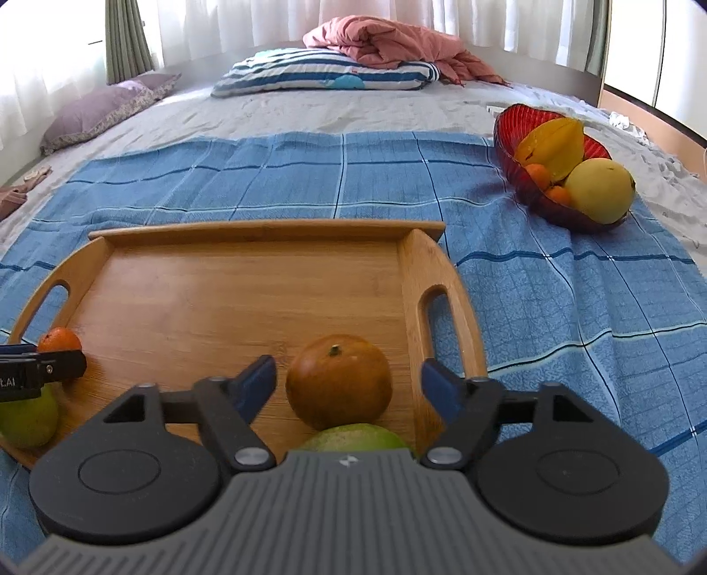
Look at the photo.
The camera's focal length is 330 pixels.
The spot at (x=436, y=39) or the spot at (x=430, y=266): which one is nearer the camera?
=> the spot at (x=430, y=266)
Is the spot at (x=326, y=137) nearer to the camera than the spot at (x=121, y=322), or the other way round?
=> the spot at (x=121, y=322)
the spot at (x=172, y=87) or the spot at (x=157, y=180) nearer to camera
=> the spot at (x=157, y=180)
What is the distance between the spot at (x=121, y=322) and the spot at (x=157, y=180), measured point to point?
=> 27.2cm
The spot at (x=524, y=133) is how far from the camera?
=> 36.7cm
